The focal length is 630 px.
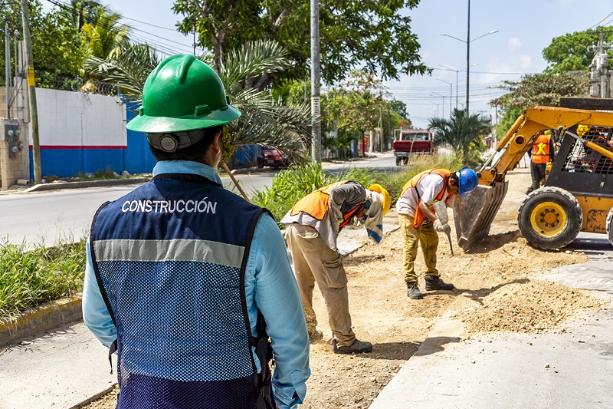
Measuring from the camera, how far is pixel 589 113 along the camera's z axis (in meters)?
9.55

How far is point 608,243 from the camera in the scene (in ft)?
33.6

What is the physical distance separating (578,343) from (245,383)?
424cm

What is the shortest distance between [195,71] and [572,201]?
338 inches

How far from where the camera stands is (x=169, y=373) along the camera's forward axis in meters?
1.87

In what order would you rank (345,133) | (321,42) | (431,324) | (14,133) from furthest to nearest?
(345,133) → (321,42) → (14,133) → (431,324)

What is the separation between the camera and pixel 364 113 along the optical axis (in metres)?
54.5

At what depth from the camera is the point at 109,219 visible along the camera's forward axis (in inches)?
76.5

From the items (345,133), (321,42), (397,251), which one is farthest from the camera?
(345,133)

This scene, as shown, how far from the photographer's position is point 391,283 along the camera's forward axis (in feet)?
26.9

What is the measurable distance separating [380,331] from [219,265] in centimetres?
462

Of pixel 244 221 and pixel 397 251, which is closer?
pixel 244 221

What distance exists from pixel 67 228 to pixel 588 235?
920 cm

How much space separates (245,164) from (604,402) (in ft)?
98.1

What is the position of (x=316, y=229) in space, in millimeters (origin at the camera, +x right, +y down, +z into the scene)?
(81, 208, 5328)

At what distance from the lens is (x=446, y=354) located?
5141 mm

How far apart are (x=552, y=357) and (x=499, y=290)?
218cm

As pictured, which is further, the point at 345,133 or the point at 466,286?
the point at 345,133

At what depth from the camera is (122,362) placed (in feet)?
6.53

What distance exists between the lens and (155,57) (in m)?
9.32

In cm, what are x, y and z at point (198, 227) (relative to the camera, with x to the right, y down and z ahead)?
(-31, 7, 183)

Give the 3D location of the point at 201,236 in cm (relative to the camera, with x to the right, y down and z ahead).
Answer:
(-31, 9, 183)

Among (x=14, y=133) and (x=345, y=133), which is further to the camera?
(x=345, y=133)
